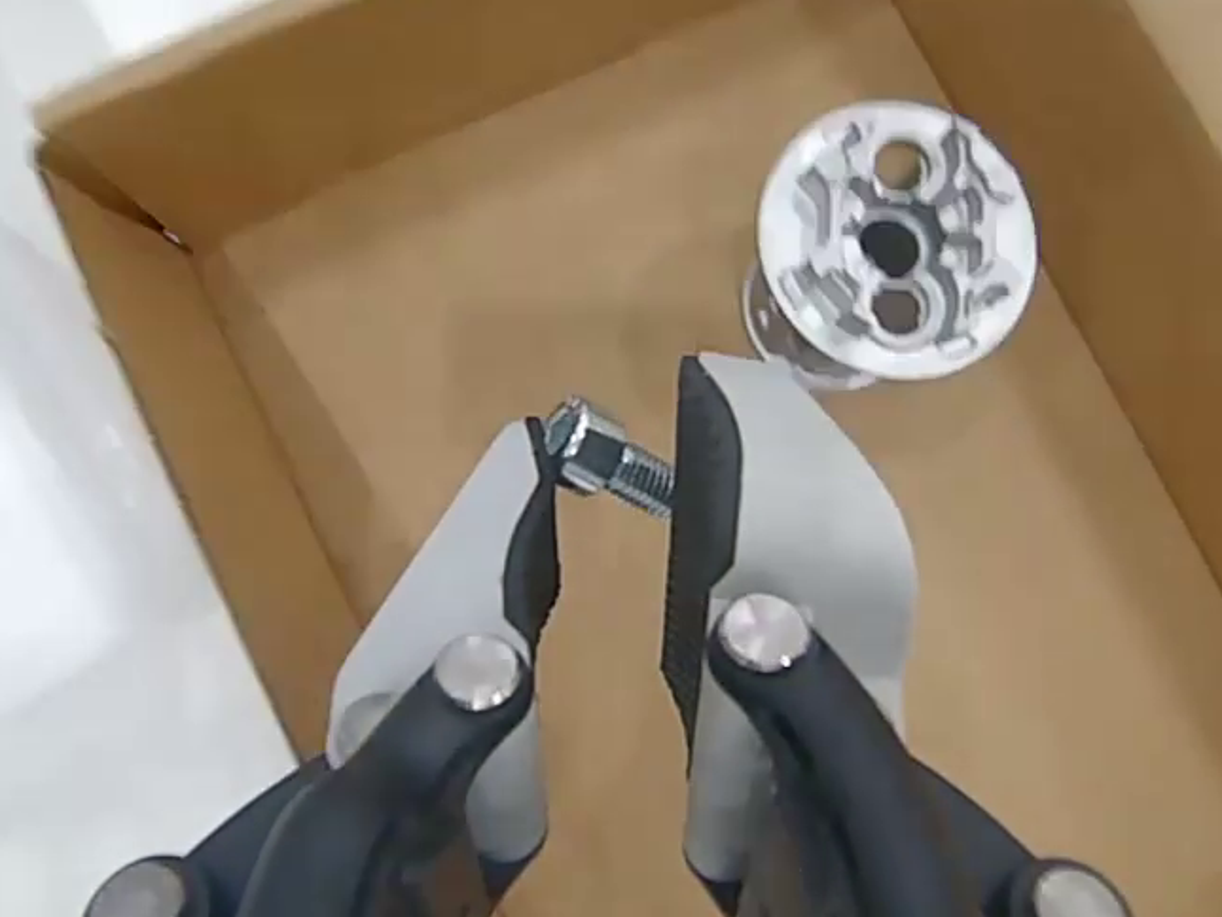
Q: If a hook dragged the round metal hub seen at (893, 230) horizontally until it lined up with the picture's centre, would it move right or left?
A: left
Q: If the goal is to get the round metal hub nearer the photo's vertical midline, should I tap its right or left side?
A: right
